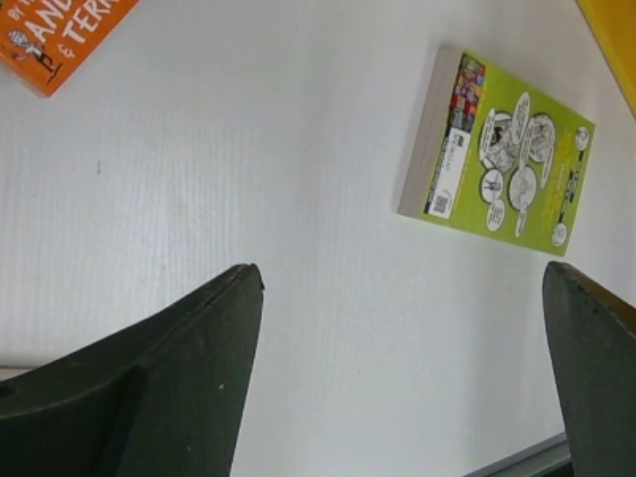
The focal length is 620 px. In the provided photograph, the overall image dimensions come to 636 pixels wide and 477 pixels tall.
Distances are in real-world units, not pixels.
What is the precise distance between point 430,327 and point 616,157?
0.298m

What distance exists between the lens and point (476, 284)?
525mm

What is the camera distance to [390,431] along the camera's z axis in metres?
0.498

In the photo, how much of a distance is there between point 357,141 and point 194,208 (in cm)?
12.4

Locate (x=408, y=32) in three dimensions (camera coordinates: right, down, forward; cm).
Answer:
(6.5, -14.9, 43.7)

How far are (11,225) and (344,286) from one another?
0.698 ft

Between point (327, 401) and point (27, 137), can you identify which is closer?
point (27, 137)

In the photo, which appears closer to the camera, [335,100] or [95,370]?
[95,370]

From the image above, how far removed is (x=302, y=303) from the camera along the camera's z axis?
1.406ft

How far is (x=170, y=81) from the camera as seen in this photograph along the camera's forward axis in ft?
1.153

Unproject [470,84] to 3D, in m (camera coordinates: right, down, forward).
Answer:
(0.113, -0.115, 0.447)

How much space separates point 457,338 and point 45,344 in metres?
0.317

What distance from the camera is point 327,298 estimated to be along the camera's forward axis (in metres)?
0.439

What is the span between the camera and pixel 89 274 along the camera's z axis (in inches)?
13.69

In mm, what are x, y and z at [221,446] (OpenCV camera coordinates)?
(-18, 40, 125)

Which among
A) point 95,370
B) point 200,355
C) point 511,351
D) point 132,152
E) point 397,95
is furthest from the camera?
point 511,351

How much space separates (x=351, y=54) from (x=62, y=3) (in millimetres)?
191

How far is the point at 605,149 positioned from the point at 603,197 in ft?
0.165

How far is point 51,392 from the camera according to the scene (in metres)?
0.081

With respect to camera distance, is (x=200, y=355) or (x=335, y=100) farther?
(x=335, y=100)

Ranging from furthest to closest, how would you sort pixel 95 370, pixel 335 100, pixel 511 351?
pixel 511 351
pixel 335 100
pixel 95 370

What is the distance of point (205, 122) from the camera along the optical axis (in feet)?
1.204

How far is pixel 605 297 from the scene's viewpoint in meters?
0.113
